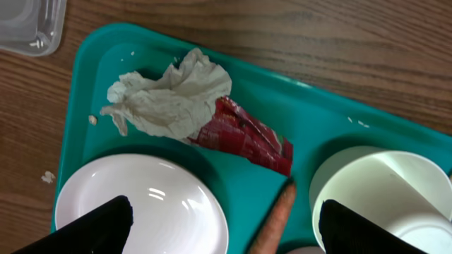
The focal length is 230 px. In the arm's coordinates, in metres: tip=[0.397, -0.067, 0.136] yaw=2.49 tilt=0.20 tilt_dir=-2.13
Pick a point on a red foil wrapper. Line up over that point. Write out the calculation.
Red foil wrapper: at (234, 134)
Where the gripper would land: (228, 131)
Error right in the image ~ 0.006 m
Error up in the image ~ -0.003 m
Image right, in the arm's axes = (cos(yaw), sin(yaw)) = (cos(2.49), sin(2.49)) = (-0.795, 0.606)
Image up, in the arm's axes = (-sin(yaw), cos(yaw)) = (-0.606, -0.795)
Move = error right * image right + error up * image up = 0.006 * (-0.795, 0.606) + (-0.003) * (-0.606, -0.795) = (-0.003, 0.006) m
Goal = tip + move = (0.397, -0.067) + (-0.003, 0.006) = (0.394, -0.061) m
Length of the move = sqrt((-0.003)**2 + 0.006**2) = 0.007 m
Already lined up (within 0.02 m)? 0.007 < 0.02, so yes
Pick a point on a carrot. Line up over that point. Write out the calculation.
Carrot: at (265, 243)
Where the gripper would land: (228, 131)
Error right in the image ~ 0.041 m
Error up in the image ~ -0.122 m
Image right, in the arm's axes = (cos(yaw), sin(yaw)) = (cos(2.49), sin(2.49)) = (-0.795, 0.606)
Image up, in the arm's axes = (-sin(yaw), cos(yaw)) = (-0.606, -0.795)
Move = error right * image right + error up * image up = 0.041 * (-0.795, 0.606) + (-0.122) * (-0.606, -0.795) = (0.041, 0.122) m
Goal = tip + move = (0.397, -0.067) + (0.041, 0.122) = (0.438, 0.055) m
Length of the move = sqrt(0.041**2 + 0.122**2) = 0.129 m
Already lined up (within 0.02 m)? 0.129 >= 0.02, so no
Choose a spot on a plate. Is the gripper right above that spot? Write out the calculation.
Plate: at (179, 226)
Where the gripper would land: (228, 131)
Error right in the image ~ -0.054 m
Error up in the image ~ -0.115 m
Image right, in the arm's axes = (cos(yaw), sin(yaw)) = (cos(2.49), sin(2.49)) = (-0.795, 0.606)
Image up, in the arm's axes = (-sin(yaw), cos(yaw)) = (-0.606, -0.795)
Move = error right * image right + error up * image up = -0.054 * (-0.795, 0.606) + (-0.115) * (-0.606, -0.795) = (0.113, 0.059) m
Goal = tip + move = (0.397, -0.067) + (0.113, 0.059) = (0.510, -0.008) m
Length of the move = sqrt(0.113**2 + 0.059**2) = 0.127 m
Lined up (within 0.02 m)? 0.127 >= 0.02, so no
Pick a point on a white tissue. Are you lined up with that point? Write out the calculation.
White tissue: at (167, 105)
Where the gripper would land: (228, 131)
Error right in the image ~ -0.048 m
Error up in the image ~ 0.027 m
Image right, in the arm's axes = (cos(yaw), sin(yaw)) = (cos(2.49), sin(2.49)) = (-0.795, 0.606)
Image up, in the arm's axes = (-sin(yaw), cos(yaw)) = (-0.606, -0.795)
Move = error right * image right + error up * image up = -0.048 * (-0.795, 0.606) + 0.027 * (-0.606, -0.795) = (0.022, -0.051) m
Goal = tip + move = (0.397, -0.067) + (0.022, -0.051) = (0.419, -0.118) m
Length of the move = sqrt(0.022**2 + (-0.051)**2) = 0.056 m
Lined up (within 0.02 m)? 0.056 >= 0.02, so no
